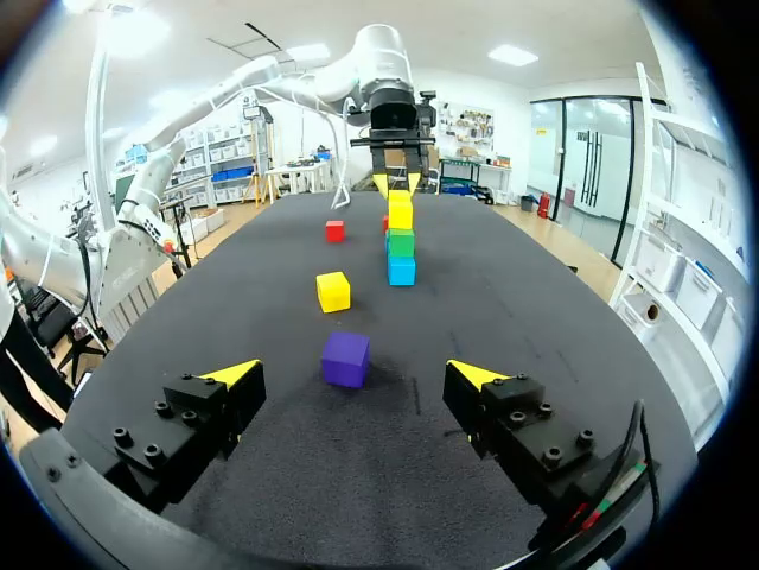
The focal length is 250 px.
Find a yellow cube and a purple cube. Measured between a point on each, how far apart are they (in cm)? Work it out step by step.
Yellow cube: at (333, 287), depth ~ 25.4 cm
Purple cube: at (346, 350), depth ~ 17.5 cm
Gap in the image plane ~ 4.5 cm
Depth gap = 25.4 - 17.5 = 7.9 cm
Distance = sqrt(gap in the image plane**2 + depth gap**2) = sqrt(4.5**2 + 7.9**2) = 9.1 cm
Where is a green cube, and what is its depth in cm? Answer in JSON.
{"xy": [401, 238], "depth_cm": 30.0}
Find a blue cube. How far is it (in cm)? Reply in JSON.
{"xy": [401, 267], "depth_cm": 29.9}
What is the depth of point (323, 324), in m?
0.247
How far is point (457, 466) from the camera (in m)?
0.117
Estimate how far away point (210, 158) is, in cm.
382.3
